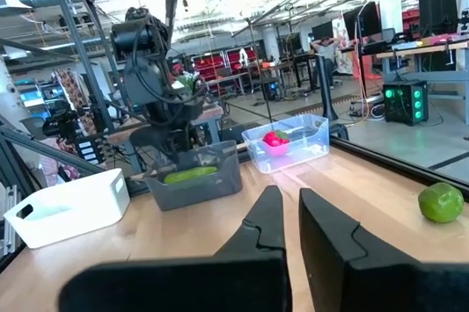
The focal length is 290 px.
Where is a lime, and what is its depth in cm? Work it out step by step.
Pixel: (441, 199)
Opposite edges: (440, 183), (440, 222)
Size in pixels = 222 − 183 = 39 px
Physical size ≈ 5.1 cm
Distance from the camera = focal length × physical size / size in pixels = 290 × 5.1 / 39 = 37.9 cm
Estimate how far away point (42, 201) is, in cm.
64.6
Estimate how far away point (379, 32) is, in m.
3.873
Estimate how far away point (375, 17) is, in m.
3.868
